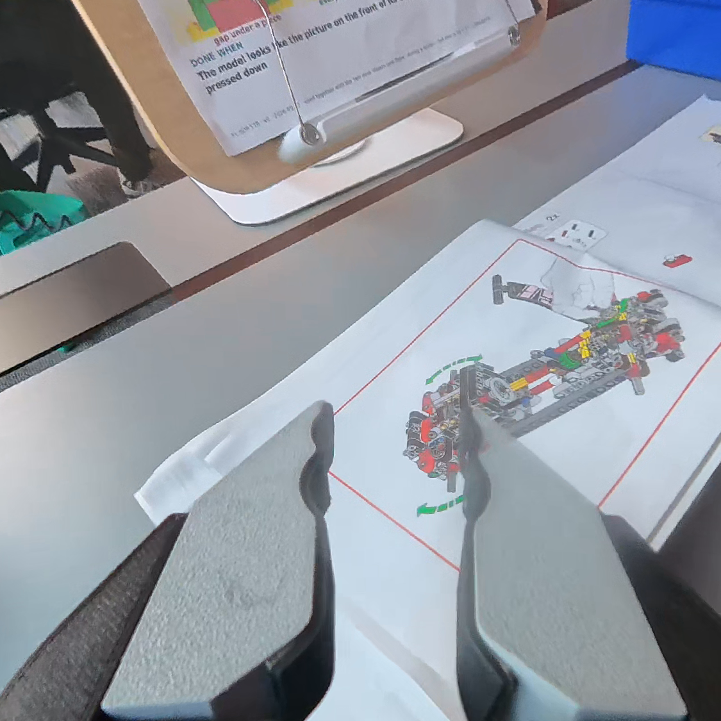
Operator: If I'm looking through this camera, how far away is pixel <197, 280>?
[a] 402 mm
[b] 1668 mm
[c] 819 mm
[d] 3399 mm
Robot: [a]
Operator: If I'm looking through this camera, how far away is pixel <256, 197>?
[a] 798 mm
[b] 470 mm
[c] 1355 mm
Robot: [b]
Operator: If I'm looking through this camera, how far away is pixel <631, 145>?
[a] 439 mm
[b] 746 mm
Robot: [a]
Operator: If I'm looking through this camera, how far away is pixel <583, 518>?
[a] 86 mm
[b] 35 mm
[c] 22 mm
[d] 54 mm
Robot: [a]
